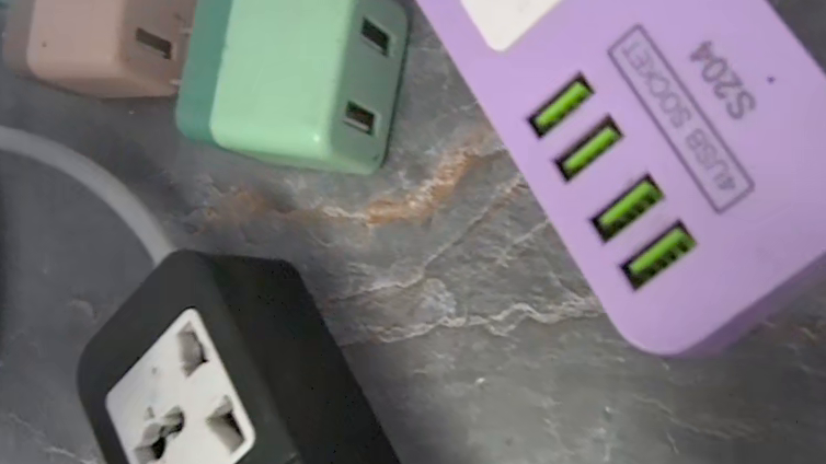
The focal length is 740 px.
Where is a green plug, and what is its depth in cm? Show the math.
Location: (295, 33)
Endpoints: (188, 44), (399, 84)
Apparent size = √((399 - 188)² + (84 - 44)²) = 215 px
True size ≈ 5.1 cm
Depth = focal length × true size / apparent size = 740 × 5.1 / 215 = 17.6 cm
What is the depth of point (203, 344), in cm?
16.3
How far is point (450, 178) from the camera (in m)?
0.18
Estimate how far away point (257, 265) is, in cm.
18.1
